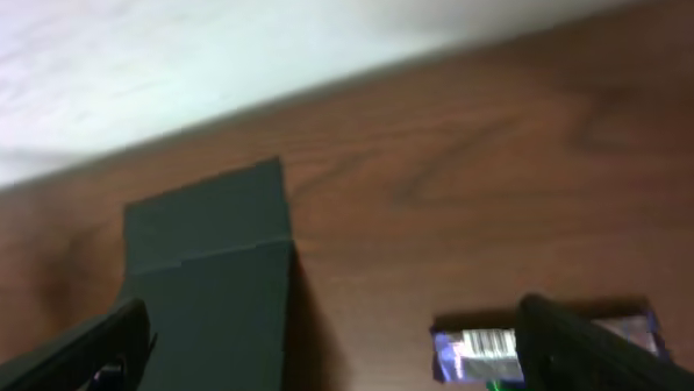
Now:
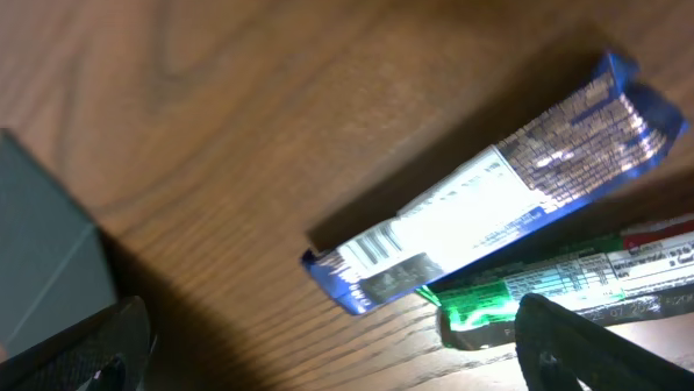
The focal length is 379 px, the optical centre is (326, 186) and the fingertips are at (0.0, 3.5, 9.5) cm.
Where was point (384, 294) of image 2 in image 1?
[473, 374]
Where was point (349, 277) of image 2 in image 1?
[458, 352]
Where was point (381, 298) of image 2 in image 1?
[470, 375]
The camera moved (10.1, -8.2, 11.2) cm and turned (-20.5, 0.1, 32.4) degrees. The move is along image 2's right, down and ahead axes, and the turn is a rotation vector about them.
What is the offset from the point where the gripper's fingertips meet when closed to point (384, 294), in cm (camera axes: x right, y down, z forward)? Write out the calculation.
Same point in image 1: (473, 374)
Lens distortion: small
With the camera's turn undone = (473, 374) rotated by (20.5, -0.1, -32.4) degrees = (500, 134)
Disparity in y = 134 - 294 = -160 px
Pixels from centre = 134 - 186 = -52 px
Depth = (focal length * move down - pixels from centre * move ahead) / disparity = (379 * (-8.2) - (-52) * 11.2) / (-160) = (-3107.8 - (-582.4)) / (-160) = -2525.4 / (-160) = 15.8 cm
Right of the camera = (x - centre x) * depth / focal length = (384 - 326) * 15.8 / 379 = 2.4 cm
Down from the camera = (y - centre y) * depth / focal length = (294 - 186) * 15.8 / 379 = 4.5 cm
Offset = (right, down, depth) - fingertips = (2.4, 4.5, 15.8) - (0.0, 3.5, 9.5) = (2.4, 1.0, 6.3) cm
If I closed now, would that point be between the fingertips? no
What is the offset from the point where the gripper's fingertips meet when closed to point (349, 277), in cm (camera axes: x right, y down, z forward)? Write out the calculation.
Same point in image 1: (458, 352)
Lens distortion: small
With the camera's turn undone = (458, 352) rotated by (20.5, -0.1, -32.4) degrees = (479, 125)
Disparity in y = 125 - 277 = -152 px
Pixels from centre = 125 - 186 = -61 px
Depth = (focal length * move down - pixels from centre * move ahead) / disparity = (379 * (-8.2) - (-61) * 11.2) / (-152) = (-3107.8 - (-683.2)) / (-152) = -2424.6 / (-152) = 16.0 cm
Right of the camera = (x - centre x) * depth / focal length = (349 - 326) * 16.0 / 379 = 1.0 cm
Down from the camera = (y - centre y) * depth / focal length = (277 - 186) * 16.0 / 379 = 3.8 cm
Offset = (right, down, depth) - fingertips = (1.0, 3.8, 16.0) - (0.0, 3.5, 9.5) = (1.0, 0.3, 6.5) cm
If I closed now, would that point be between the fingertips? no
